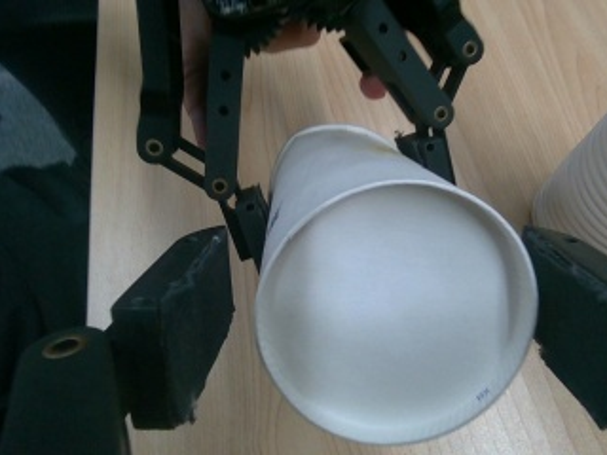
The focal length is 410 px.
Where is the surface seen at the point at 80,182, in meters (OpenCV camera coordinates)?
(-0.177, -0.036, 0.343)

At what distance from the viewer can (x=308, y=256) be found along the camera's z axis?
7.3cm

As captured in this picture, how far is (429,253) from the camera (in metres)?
0.072

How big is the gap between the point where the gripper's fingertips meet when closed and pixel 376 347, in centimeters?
3.9

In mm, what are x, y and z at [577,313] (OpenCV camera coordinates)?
(48, 15, 69)

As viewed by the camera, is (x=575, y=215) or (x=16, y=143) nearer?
(x=575, y=215)

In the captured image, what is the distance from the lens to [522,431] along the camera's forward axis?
0.184m

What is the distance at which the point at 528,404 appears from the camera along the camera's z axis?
0.188 metres

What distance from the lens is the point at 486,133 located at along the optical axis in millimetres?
253

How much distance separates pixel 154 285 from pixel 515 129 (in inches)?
9.90

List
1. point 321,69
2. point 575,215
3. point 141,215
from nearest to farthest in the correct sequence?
point 575,215, point 141,215, point 321,69

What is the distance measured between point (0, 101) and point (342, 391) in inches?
55.00

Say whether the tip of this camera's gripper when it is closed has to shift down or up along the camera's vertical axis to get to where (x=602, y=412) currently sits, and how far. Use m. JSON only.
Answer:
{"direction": "down", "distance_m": 0.024}

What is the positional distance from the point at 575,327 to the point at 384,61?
0.095m

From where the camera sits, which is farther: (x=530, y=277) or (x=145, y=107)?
(x=145, y=107)

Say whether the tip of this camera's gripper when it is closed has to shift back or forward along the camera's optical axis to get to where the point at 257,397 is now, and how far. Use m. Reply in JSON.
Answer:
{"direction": "forward", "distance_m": 0.090}

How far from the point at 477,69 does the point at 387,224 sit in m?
0.255

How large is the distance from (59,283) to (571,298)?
290 millimetres

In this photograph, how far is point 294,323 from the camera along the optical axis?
0.075 metres

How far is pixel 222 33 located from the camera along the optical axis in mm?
120

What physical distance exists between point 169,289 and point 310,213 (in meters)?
0.027

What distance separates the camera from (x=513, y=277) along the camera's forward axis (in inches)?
2.81

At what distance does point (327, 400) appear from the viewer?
0.078 meters

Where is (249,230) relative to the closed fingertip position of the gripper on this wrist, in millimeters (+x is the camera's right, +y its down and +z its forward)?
(-36, -5, 28)

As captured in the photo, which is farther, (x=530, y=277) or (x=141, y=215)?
(x=141, y=215)

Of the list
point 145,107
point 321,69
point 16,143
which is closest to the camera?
point 145,107

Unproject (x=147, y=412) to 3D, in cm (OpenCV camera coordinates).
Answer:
(-2.6, 3.1, 7.2)
